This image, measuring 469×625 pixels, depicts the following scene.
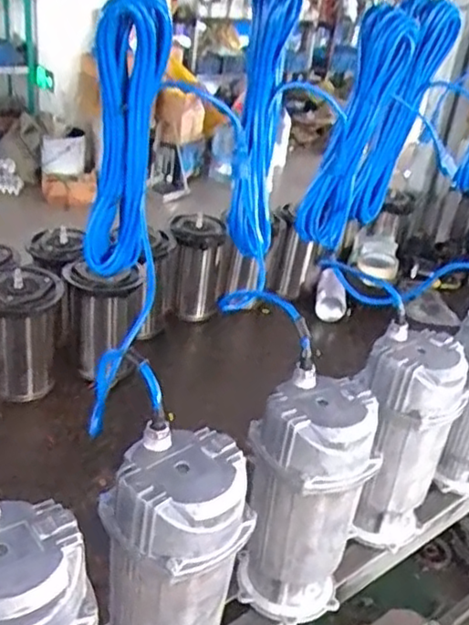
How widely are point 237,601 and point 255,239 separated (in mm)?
526

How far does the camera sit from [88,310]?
3.825 ft

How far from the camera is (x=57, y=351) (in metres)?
1.199

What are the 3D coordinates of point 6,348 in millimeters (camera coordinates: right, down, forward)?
(-391, 63, 1129)

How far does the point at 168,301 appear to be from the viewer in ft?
4.691

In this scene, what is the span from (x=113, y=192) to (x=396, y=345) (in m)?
0.415

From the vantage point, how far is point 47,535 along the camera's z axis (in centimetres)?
52.6

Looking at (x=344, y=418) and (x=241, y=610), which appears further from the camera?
(x=241, y=610)

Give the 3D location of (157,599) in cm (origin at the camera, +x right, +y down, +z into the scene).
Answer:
(-7.5, 28.2, 63.6)

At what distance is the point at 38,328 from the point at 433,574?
1.527 meters

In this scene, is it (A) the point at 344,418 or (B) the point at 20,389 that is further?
(B) the point at 20,389

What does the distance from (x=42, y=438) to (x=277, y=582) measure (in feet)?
1.663

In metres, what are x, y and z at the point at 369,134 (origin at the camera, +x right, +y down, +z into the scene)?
(0.217, -0.287, 1.114)

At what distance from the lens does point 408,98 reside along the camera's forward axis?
1.146 m

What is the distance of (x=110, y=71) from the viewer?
0.759 m

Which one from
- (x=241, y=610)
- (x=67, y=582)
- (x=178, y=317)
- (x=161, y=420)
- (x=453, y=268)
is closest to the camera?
(x=67, y=582)

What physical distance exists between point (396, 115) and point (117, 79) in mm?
558

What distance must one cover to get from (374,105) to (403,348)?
42.4 cm

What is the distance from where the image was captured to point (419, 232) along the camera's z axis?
1.918 metres

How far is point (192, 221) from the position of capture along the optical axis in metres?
1.447

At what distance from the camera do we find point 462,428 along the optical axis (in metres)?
1.017

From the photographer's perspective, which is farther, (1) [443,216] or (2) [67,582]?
(1) [443,216]

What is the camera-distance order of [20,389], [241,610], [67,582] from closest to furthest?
[67,582]
[241,610]
[20,389]
